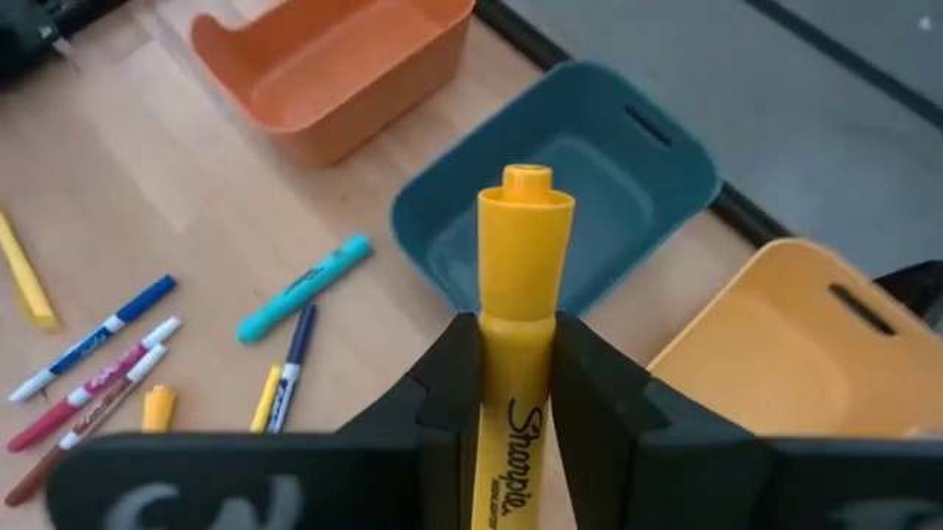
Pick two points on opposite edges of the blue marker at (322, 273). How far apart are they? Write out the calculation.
Real span ≈ 12.0 cm
Opposite edges: (239, 338), (367, 238)
Span in the image = sqrt((367 - 239)^2 + (338 - 238)^2) = 162 px
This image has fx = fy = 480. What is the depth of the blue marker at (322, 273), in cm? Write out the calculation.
Depth = focal length * real span / span in the image = 480 * 12.0 / 162 = 35.6 cm
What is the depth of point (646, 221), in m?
0.388
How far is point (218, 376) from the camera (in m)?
0.359
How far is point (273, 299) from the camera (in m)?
0.362
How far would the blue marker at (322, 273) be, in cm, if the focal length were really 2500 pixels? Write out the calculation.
Depth = focal length * real span / span in the image = 2500 * 12.0 / 162 = 185.2 cm
